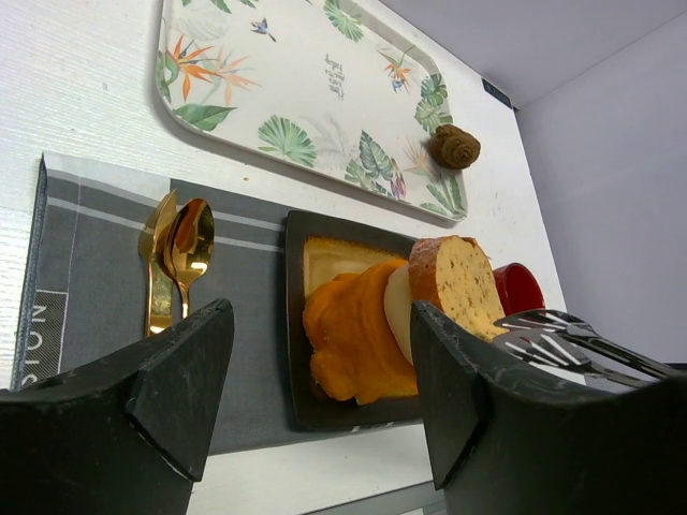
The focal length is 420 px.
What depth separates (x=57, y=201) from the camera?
0.281m

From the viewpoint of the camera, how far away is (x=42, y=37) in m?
0.324

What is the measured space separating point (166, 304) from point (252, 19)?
34.2 centimetres

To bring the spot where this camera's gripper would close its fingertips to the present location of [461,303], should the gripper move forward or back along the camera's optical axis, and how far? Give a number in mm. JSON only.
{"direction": "forward", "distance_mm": 128}

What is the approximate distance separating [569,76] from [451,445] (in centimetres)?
100.9

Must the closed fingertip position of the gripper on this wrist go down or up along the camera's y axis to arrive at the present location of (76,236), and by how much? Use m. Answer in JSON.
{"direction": "up", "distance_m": 0.034}

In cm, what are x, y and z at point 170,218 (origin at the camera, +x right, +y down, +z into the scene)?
(-13.1, -3.4, 33.3)

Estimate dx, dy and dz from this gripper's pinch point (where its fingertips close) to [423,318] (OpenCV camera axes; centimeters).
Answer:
(3.2, 0.0, -2.4)

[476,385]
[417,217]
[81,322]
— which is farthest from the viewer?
[417,217]

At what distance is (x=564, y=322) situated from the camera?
30.6 cm

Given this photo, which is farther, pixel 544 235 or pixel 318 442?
pixel 544 235

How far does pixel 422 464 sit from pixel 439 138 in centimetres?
42.2

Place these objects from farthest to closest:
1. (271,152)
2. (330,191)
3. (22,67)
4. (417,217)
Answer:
(417,217), (330,191), (271,152), (22,67)

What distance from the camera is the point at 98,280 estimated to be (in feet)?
0.949

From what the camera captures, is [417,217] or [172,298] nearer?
[172,298]

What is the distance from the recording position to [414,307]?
0.460 ft

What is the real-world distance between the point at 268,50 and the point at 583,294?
71.2cm

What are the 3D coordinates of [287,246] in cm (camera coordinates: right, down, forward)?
(-4.3, -1.4, 38.0)

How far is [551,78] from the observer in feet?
2.899

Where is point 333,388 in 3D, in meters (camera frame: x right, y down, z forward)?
(-0.002, 0.104, 0.344)

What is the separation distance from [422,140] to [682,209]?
479mm

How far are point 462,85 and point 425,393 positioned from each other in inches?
30.90

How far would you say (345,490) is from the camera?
1.215ft

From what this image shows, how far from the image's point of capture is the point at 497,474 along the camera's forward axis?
7.1cm

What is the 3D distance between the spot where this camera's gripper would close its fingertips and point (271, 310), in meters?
0.229

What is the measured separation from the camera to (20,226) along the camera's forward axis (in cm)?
27.7

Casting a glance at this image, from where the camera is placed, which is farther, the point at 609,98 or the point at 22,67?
the point at 609,98
